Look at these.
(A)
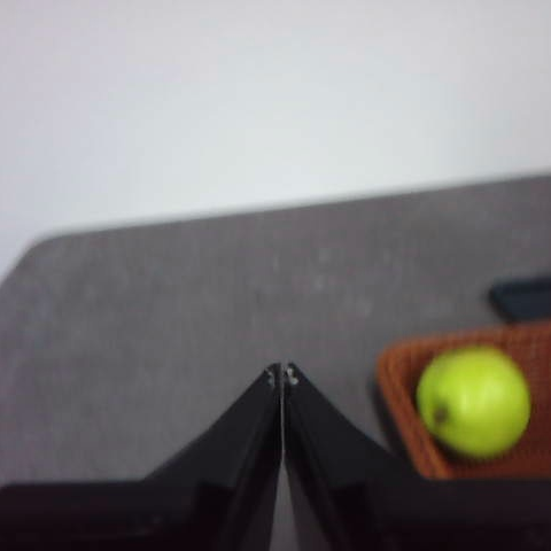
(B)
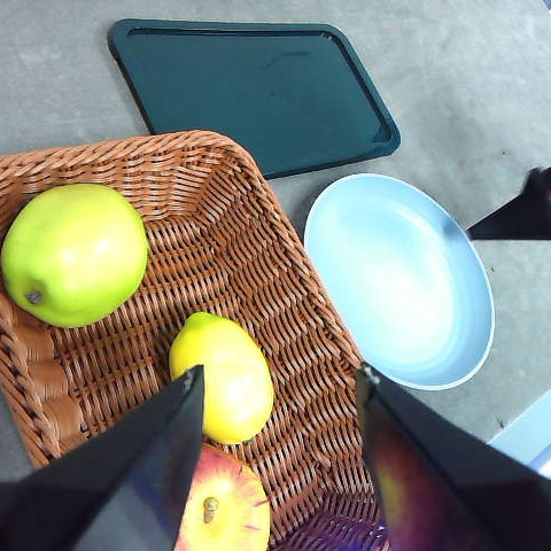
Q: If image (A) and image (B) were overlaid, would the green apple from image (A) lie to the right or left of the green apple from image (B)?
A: right
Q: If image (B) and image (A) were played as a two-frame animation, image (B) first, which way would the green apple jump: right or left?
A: right
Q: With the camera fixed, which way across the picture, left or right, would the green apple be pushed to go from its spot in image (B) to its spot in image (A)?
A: right
